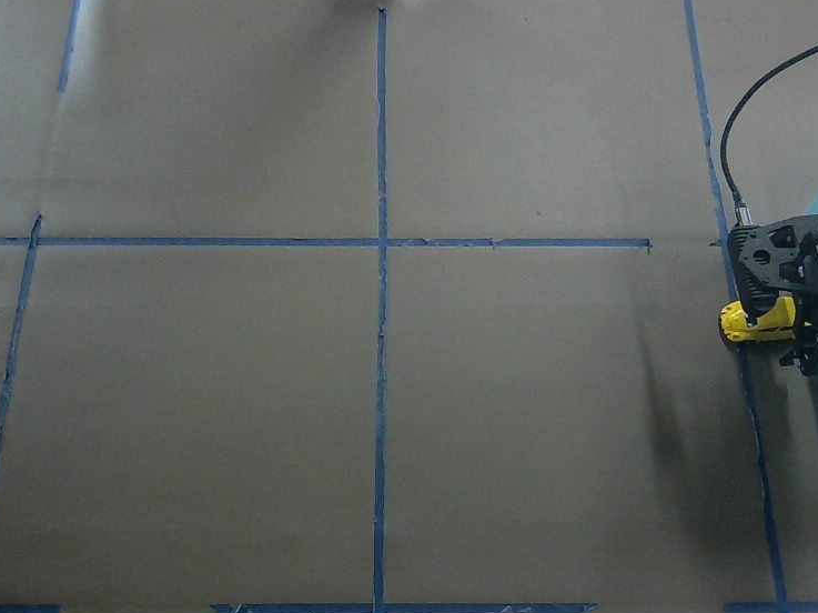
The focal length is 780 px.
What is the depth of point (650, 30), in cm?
101.5
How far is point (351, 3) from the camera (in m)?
1.020
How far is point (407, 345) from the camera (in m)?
0.856
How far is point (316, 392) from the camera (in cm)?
83.3
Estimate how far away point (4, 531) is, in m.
0.780
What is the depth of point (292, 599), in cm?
75.8
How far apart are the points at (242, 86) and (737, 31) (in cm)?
64.6
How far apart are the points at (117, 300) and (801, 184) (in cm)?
81.2
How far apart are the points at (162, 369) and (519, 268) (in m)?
0.413
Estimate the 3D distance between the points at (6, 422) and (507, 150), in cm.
64.4
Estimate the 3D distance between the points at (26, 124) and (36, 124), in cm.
1.1
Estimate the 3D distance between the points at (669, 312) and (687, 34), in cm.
39.8
